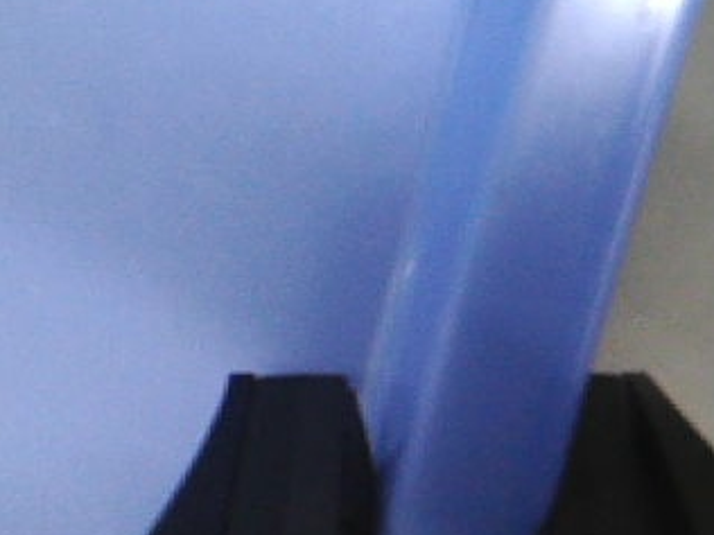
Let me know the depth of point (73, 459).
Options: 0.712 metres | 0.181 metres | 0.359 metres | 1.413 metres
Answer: 0.181 metres
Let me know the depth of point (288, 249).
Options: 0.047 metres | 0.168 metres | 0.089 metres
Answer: 0.168 metres
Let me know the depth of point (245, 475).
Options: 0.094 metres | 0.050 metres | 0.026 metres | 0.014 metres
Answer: 0.094 metres
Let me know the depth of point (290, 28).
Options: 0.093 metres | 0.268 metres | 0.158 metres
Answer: 0.158 metres
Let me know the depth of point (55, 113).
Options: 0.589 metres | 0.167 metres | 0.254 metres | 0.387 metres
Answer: 0.167 metres
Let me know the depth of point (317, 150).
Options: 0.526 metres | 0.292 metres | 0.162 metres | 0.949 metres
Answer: 0.162 metres
